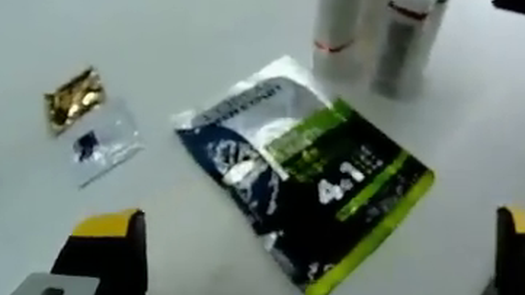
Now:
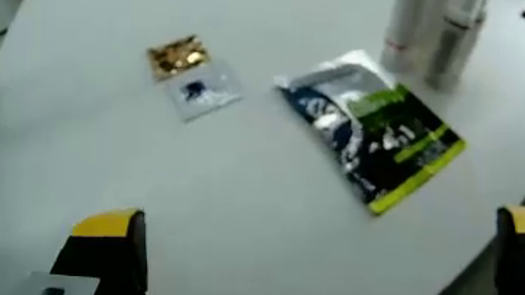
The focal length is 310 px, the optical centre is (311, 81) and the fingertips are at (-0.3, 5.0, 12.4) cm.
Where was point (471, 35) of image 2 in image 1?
[433, 20]
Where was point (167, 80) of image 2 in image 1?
[62, 134]
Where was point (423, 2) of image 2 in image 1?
out of view
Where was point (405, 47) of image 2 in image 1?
[339, 48]
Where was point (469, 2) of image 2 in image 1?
out of view
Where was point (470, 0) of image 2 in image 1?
out of view
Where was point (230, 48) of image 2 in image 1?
[132, 78]
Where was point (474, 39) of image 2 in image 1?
[437, 24]
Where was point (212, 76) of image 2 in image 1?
[106, 122]
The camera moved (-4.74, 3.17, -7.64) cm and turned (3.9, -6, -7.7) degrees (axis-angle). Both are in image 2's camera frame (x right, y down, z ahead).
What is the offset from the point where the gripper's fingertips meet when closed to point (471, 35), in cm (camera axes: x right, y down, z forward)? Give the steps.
In image 1: (433, 20)
Lens distortion: too large to triangulate
Depth ≈ 28.3 cm
Right of the camera ≈ 16.4 cm
Down from the camera ≈ -4.7 cm
From the fingertips = (right, down, depth) − fingertips = (16.4, -4.7, 28.3) − (-0.3, 5.0, 12.4) = (16.7, -9.7, 15.9) cm
If I closed now, would that point be between the fingertips? no
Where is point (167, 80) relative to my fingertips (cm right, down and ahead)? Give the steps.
In image 1: (62, 134)
Lens distortion: too large to triangulate
Depth ≈ 28.7 cm
Right of the camera ≈ -14.4 cm
Down from the camera ≈ -0.1 cm
From the fingertips = (right, down, depth) − fingertips = (-14.4, -0.1, 28.7) − (-0.3, 5.0, 12.4) = (-14.1, -5.1, 16.3) cm
If I closed now, would that point be between the fingertips? no
